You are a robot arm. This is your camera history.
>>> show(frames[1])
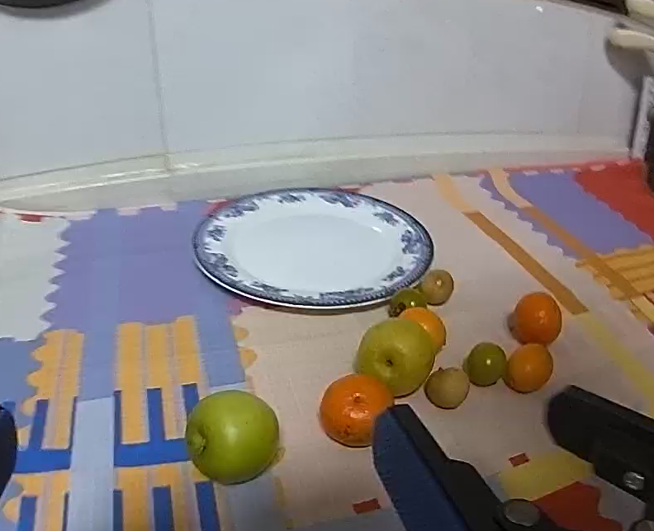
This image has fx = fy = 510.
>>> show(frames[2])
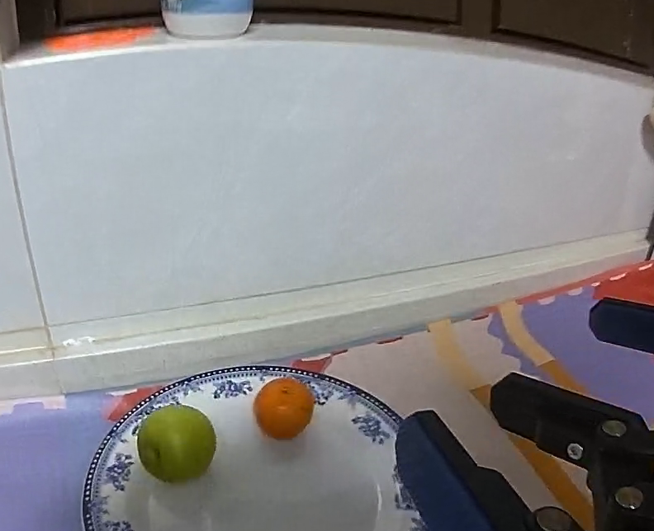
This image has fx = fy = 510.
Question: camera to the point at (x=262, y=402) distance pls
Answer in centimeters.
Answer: 32.8 cm

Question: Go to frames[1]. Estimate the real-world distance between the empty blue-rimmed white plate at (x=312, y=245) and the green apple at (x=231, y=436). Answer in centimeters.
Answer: 26.2 cm

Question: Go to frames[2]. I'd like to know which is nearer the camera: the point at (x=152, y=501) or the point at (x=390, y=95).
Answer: the point at (x=152, y=501)

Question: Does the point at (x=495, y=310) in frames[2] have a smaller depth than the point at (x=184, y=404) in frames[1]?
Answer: nope

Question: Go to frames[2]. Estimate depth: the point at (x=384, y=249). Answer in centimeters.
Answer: 41.0 cm

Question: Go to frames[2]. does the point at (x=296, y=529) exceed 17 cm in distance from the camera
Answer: yep

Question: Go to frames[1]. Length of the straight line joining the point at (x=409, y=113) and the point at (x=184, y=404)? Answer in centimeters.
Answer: 43.2 cm

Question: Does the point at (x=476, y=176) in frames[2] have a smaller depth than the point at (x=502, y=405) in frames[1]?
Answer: nope

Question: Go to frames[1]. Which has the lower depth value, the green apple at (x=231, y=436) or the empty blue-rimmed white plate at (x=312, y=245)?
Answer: the green apple

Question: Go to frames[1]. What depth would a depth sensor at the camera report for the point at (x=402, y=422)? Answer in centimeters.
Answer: 10.6 cm

